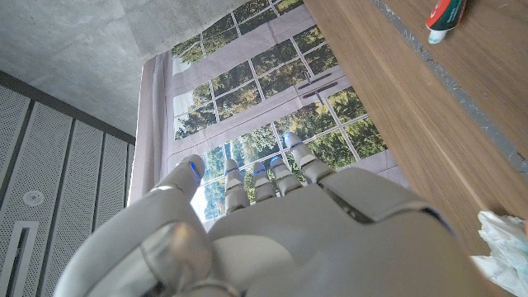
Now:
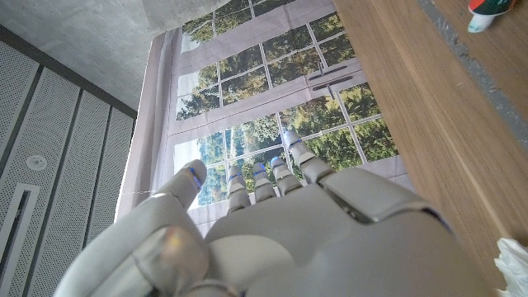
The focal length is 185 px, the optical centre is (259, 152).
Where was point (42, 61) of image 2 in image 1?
[33, 96]
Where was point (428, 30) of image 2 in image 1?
[398, 41]
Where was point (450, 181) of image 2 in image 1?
[433, 167]
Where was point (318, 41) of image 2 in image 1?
[302, 53]
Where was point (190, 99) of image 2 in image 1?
[186, 118]
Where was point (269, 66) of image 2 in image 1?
[259, 80]
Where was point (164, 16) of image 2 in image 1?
[153, 42]
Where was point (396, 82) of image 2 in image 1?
[377, 85]
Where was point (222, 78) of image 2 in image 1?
[216, 95]
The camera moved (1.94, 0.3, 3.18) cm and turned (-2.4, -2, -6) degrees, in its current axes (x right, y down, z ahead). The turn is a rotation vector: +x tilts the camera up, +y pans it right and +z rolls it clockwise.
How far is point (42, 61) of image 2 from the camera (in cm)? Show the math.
Match in image 1: (33, 96)
Lens distortion: small, but non-square pixels can throw off triangulation
Depth by eye ≈ 105.7 cm
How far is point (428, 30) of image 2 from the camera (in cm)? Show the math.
Match in image 1: (398, 41)
Lens distortion: small, but non-square pixels can throw off triangulation
Depth by eye ≈ 31.3 cm
